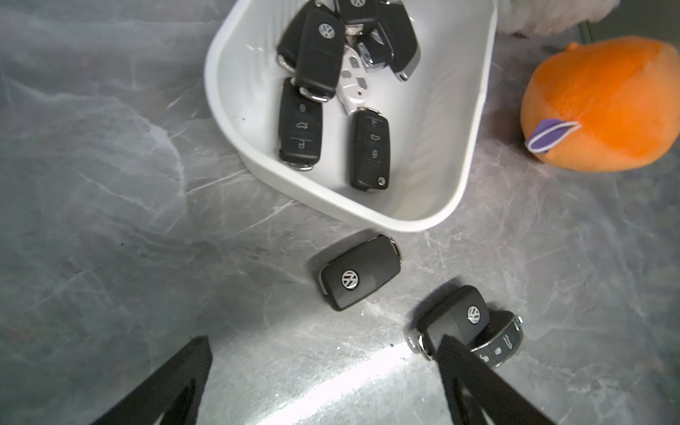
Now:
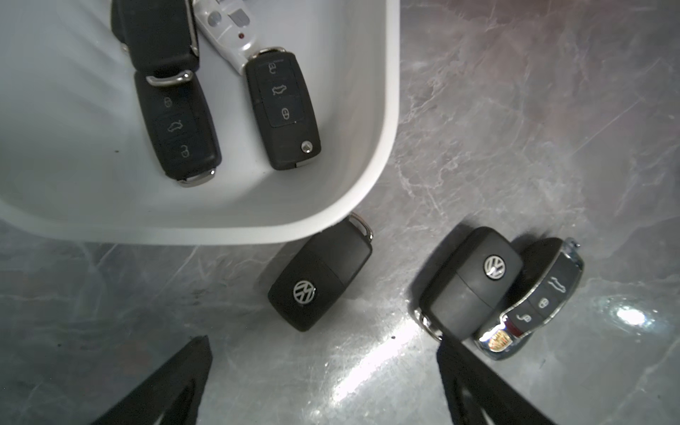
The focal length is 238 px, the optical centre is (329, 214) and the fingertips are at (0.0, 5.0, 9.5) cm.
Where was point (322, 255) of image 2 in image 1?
[367, 259]
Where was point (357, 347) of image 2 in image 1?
[364, 342]
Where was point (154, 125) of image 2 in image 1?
[287, 118]
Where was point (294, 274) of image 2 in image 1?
[345, 263]
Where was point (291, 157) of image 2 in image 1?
[368, 183]
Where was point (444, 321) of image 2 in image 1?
[435, 341]
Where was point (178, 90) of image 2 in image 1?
[312, 104]
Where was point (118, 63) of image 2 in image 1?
[270, 67]
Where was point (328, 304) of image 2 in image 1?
[361, 296]
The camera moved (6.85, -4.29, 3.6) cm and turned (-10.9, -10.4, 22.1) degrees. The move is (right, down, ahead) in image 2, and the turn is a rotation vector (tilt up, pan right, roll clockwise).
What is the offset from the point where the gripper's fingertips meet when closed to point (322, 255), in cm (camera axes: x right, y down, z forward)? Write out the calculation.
In image 1: (367, 259)
Lens distortion: small
Without the rotation = (367, 259) rotated by (10.9, 10.4, -22.1) degrees = (418, 189)
Shift in x = 418 − 322 = 96 px
Pixels from centre = 418 − 329 = 89 px
Depth = (focal length × move right − pixels from centre × move ahead) / shift = (238 × 6.85 − 89 × 3.6) / 96 = (1630.3 − 320.4) / 96 = 1309.9 / 96 = 13.6 cm
Right of the camera = (x − centre x) × depth / focal length = (322 − 329) × 13.6 / 238 = -0.4 cm
Down from the camera = (y − centre y) × depth / focal length = (255 − 214) × 13.6 / 238 = 2.3 cm
Offset = (right, down, depth) − fingertips = (-0.4, 2.3, 13.6) − (0.0, 5.0, 9.5) = (-0.4, -2.7, 4.1) cm
Between the fingers? no
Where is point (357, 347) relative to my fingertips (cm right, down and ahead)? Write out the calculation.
In image 1: (364, 342)
Lens distortion: small
Without the rotation = (364, 342) rotated by (10.9, 10.4, -22.1) degrees = (442, 265)
Shift in x = 442 − 357 = 85 px
Pixels from centre = 442 − 329 = 113 px
Depth = (focal length × move right − pixels from centre × move ahead) / shift = (238 × 6.85 − 113 × 3.6) / 85 = (1630.3 − 406.8) / 85 = 1223.5 / 85 = 14.4 cm
Right of the camera ≈ 1.7 cm
Down from the camera ≈ 7.6 cm
Offset = (right, down, depth) − fingertips = (1.7, 7.6, 14.4) − (0.0, 5.0, 9.5) = (1.7, 2.6, 4.9) cm
Between the fingers? no
